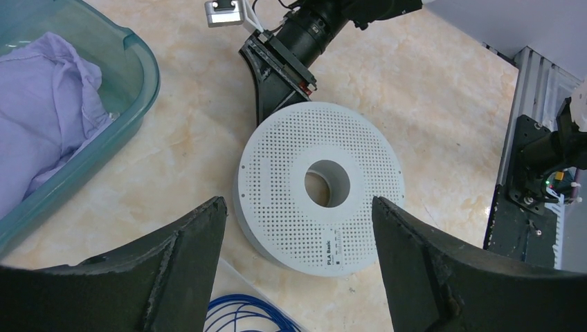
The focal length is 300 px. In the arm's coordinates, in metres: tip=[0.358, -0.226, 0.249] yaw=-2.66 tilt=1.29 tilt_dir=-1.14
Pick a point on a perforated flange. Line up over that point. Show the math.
Perforated flange: at (316, 137)
Spot straight below the gripper: (266, 252)
Gap right in the image ≈ 0.054 m
Gap up in the image ≈ 0.136 m
Image right, in the arm's axes = (cos(yaw), sin(yaw)) = (cos(-2.66), sin(-2.66)) = (-0.886, -0.463)
Image up, in the arm's axes = (-sin(yaw), cos(yaw)) = (0.463, -0.886)
Move = gap right · image right + gap up · image up = 0.054 · (-0.886, -0.463) + 0.136 · (0.463, -0.886) = (0.015, -0.145) m
New position = tip + move = (0.358, -0.226) + (0.015, -0.145) = (0.373, -0.371) m
Length of the move = √(0.015² + (-0.145)²) = 0.146 m
Lined up before the move (within 0.02 m)? 0.146 ≥ 0.02, so no
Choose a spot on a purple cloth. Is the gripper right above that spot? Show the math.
Purple cloth: at (54, 115)
Spot straight below the gripper: (266, 252)
Gap right in the image ≈ -0.227 m
Gap up in the image ≈ 0.128 m
Image right, in the arm's axes = (cos(yaw), sin(yaw)) = (cos(-2.66), sin(-2.66)) = (-0.886, -0.463)
Image up, in the arm's axes = (-sin(yaw), cos(yaw)) = (0.463, -0.886)
Move = gap right · image right + gap up · image up = -0.227 · (-0.886, -0.463) + 0.128 · (0.463, -0.886) = (0.260, -0.008) m
New position = tip + move = (0.358, -0.226) + (0.260, -0.008) = (0.618, -0.234) m
Length of the move = √(0.260² + (-0.008)²) = 0.260 m
Lined up (within 0.02 m)? 0.260 ≥ 0.02, so no
